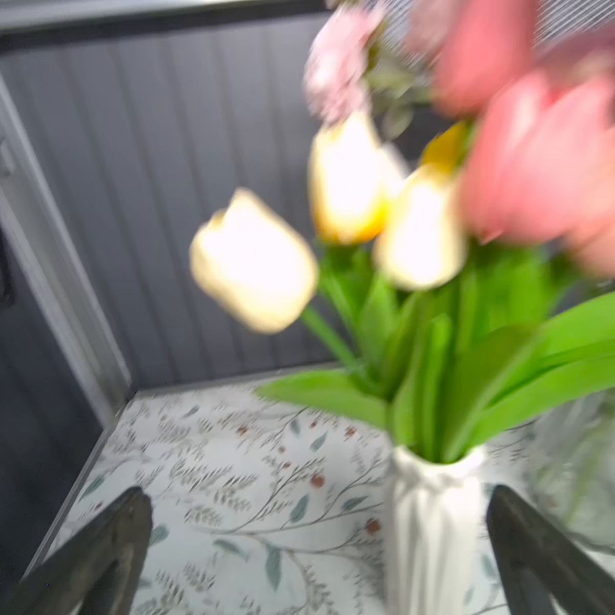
Q: From the wrist camera's view, which side of the white vase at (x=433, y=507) faces away from the gripper: left or right?
A: right
Q: To grab the white vase, should the gripper head right or left in the camera's view?
A: right
